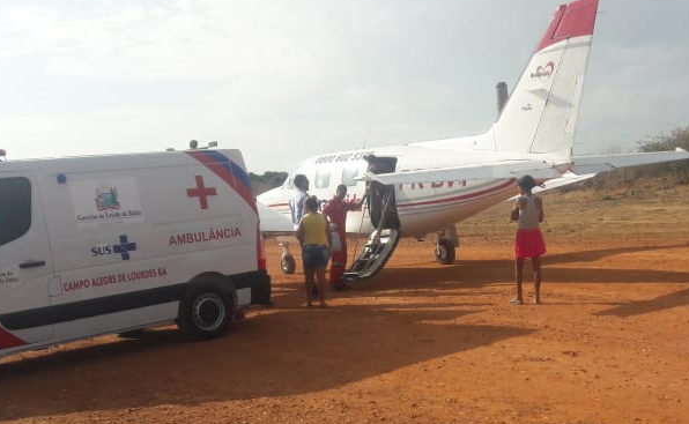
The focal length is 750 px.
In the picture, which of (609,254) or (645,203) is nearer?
(609,254)

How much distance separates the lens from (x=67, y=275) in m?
8.67

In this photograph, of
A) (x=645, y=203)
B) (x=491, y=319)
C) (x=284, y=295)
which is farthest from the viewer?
(x=645, y=203)

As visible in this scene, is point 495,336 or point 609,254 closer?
point 495,336

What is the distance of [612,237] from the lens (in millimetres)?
20937

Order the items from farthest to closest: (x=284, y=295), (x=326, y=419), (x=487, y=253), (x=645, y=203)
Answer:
(x=645, y=203) > (x=487, y=253) > (x=284, y=295) > (x=326, y=419)

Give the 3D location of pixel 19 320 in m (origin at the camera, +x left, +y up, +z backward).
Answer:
(3.61, -1.21, -8.32)

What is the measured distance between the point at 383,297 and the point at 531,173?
330 centimetres

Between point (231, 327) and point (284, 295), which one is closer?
point (231, 327)

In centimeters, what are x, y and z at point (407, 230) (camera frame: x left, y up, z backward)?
(-133, -39, -1576)

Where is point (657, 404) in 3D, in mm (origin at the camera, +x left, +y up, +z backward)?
(-2558, -1579, -6094)

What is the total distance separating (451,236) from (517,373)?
10435 millimetres

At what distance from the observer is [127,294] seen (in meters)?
9.12

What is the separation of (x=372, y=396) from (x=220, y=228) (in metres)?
3.90

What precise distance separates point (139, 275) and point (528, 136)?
8676 millimetres

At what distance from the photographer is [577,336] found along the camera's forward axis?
28.6 ft

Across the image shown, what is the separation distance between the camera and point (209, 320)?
9.94 metres

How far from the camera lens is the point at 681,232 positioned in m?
20.4

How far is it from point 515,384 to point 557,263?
9.57m

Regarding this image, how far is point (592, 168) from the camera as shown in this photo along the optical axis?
12741 millimetres

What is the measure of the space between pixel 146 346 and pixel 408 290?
212 inches

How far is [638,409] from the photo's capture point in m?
6.00
